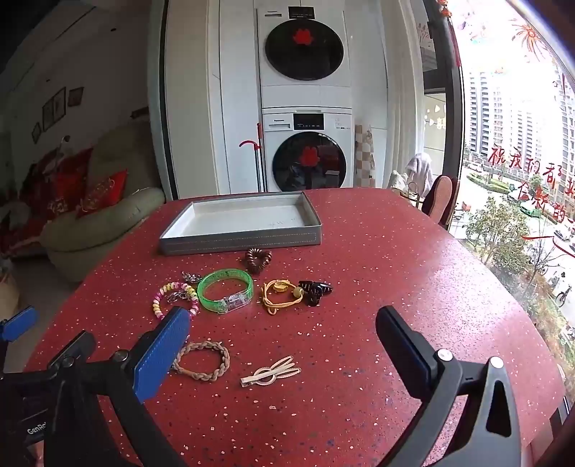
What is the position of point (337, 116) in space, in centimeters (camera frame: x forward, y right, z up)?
(122.1, 36.2, 83.4)

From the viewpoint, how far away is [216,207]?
0.544 metres

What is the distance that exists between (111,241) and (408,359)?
4.251ft

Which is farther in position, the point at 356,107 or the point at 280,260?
the point at 356,107

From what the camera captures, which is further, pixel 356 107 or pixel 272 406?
pixel 356 107

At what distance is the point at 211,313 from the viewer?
0.827 ft

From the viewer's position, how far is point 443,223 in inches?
33.43

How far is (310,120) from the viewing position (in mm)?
1242

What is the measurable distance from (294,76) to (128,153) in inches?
52.50

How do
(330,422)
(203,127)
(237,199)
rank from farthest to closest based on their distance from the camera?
(203,127) → (237,199) → (330,422)

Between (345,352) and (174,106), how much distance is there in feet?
4.312

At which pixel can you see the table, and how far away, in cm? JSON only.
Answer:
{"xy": [395, 259], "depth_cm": 32.8}

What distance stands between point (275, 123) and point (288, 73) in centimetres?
36.2

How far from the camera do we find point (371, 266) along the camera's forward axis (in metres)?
0.318

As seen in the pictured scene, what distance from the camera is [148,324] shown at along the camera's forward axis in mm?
230

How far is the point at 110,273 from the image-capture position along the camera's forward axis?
1.091 feet

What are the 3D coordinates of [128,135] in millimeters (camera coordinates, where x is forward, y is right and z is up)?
(1287, -1214, 870)

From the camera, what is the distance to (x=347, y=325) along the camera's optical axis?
0.227 meters
